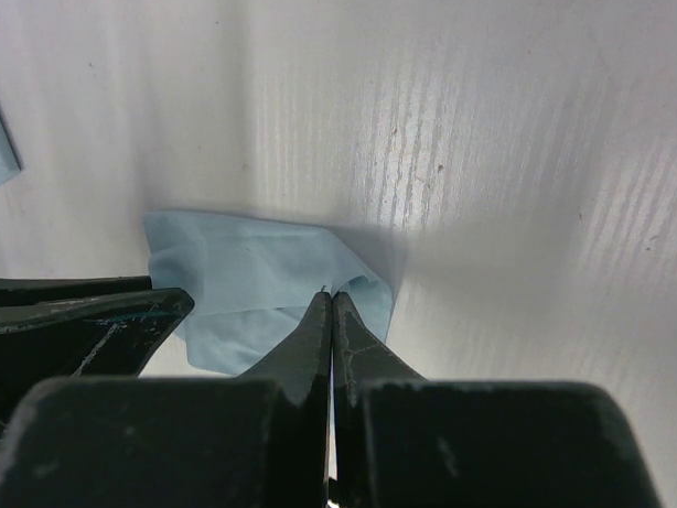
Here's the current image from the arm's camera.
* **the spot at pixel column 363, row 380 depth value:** 7.7 centimetres
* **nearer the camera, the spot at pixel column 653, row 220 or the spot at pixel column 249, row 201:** The spot at pixel column 653, row 220
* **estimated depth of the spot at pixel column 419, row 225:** 15.7 centimetres
